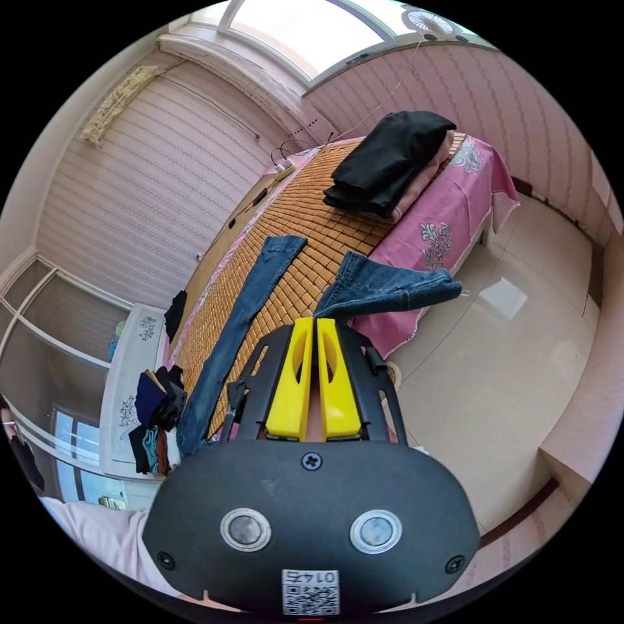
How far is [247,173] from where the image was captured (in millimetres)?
1658

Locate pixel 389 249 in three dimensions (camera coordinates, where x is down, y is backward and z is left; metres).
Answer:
(-0.151, -0.370, -0.166)

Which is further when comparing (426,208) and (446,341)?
(446,341)

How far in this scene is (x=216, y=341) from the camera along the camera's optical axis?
0.798 m

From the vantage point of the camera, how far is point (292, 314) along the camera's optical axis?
0.493 m

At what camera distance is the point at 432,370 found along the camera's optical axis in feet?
2.284

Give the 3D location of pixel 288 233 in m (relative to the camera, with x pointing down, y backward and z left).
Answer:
(-0.339, -0.682, 0.104)

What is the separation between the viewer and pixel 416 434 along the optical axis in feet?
2.087

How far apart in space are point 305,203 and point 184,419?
1236 mm

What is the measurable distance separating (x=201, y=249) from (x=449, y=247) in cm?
246.5

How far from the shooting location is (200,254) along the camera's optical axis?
77.98 inches

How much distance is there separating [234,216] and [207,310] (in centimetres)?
119.7

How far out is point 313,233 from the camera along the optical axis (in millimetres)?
565

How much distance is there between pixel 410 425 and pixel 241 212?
201.4 cm

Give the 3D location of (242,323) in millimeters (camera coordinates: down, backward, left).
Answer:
(20, -641, 265)

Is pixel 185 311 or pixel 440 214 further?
pixel 185 311

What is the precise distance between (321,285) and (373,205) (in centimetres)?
22.7

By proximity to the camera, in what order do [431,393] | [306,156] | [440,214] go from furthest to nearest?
[306,156] > [431,393] > [440,214]

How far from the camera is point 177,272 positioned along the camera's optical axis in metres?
1.935

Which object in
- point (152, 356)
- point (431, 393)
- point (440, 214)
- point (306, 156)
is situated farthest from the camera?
point (152, 356)

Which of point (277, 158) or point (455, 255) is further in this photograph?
point (277, 158)

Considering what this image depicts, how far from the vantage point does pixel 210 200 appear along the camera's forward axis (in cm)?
165.7

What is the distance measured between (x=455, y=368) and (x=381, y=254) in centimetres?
63.8
